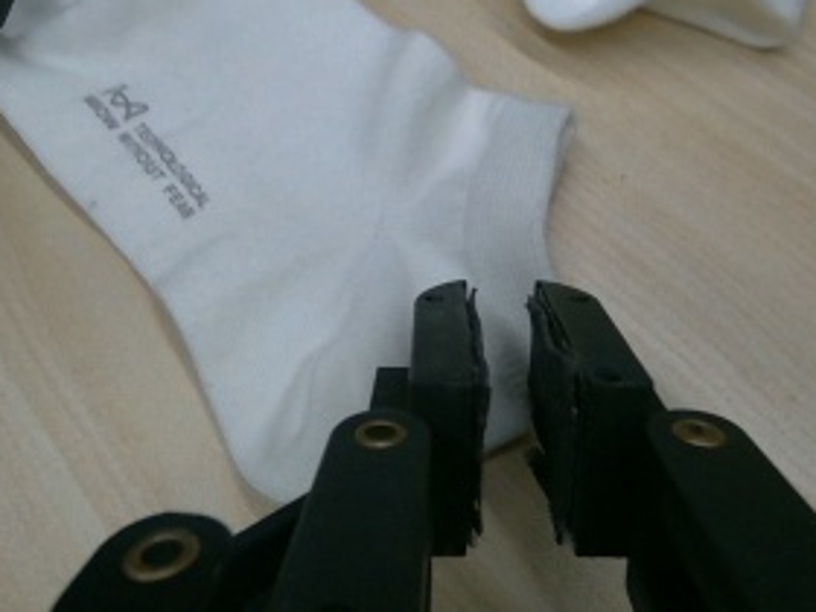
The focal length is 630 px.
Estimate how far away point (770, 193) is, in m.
0.134
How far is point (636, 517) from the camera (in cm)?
7.3
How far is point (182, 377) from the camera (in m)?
0.122
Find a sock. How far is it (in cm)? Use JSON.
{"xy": [266, 208], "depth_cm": 12.2}
